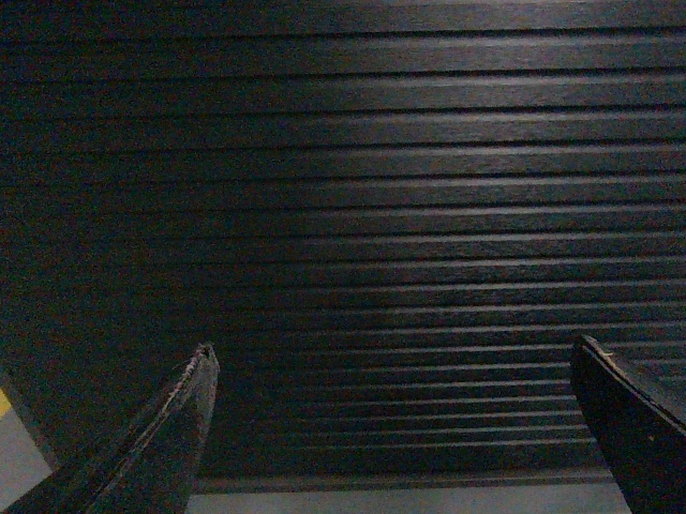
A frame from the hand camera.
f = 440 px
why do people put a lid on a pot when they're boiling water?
it keeps the heat in so the water boils faster.

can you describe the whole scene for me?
it's a dim view of a big black surface with horizontal ridges or slats filling most of the frame. two dark gripper fingers reach in from the lower left and lower right, with a strip of grey along the bottom. there's also a small bit of yellow at the left edge.

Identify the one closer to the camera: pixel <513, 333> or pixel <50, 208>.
pixel <50, 208>

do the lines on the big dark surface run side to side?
yes, they're roughly horizontal

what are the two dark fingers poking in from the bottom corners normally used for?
gripping and picking things up

